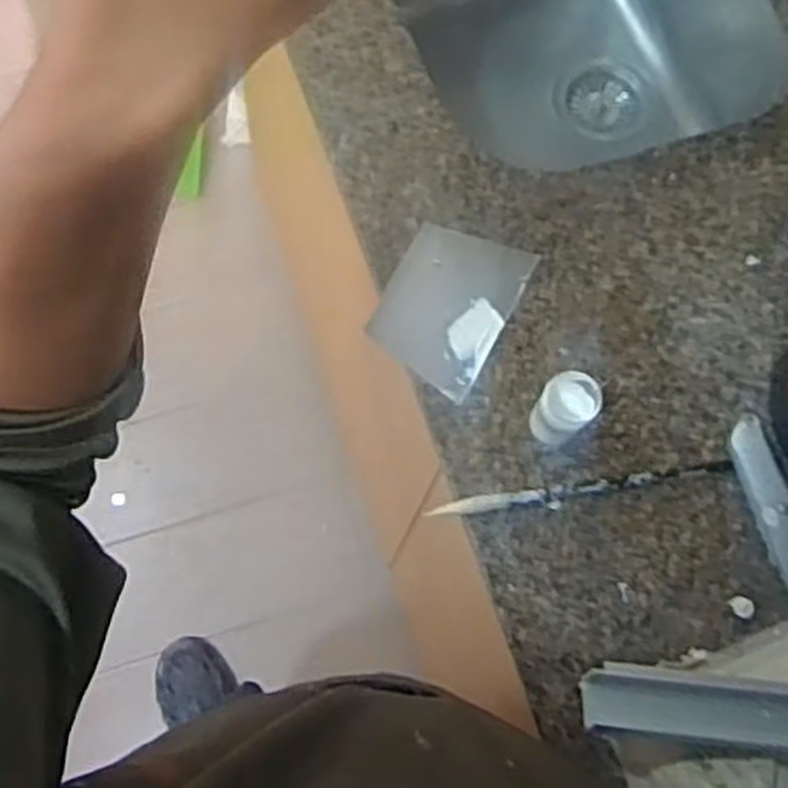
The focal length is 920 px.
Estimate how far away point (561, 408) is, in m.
0.682
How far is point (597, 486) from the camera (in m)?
0.695
